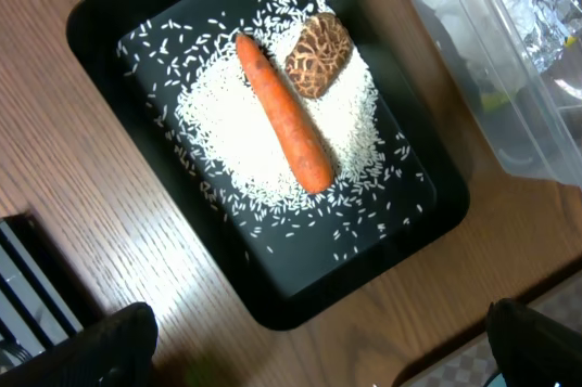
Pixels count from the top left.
(1) find the forward offset of the black tray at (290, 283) from the fingertips along the approach axis
A rough figure will do.
Solution: About 6 inches along the axis.
(2) Ignoring left-right and up-down, how far ahead of the fingers along the approach axis is the carrot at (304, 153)? A rough figure will do.
Solution: The carrot is 7 inches ahead.
(3) Estimate how far the black tray sits to the left or right of the gripper tips. A rough figure will do.
Solution: Close to 1 inch to the left.
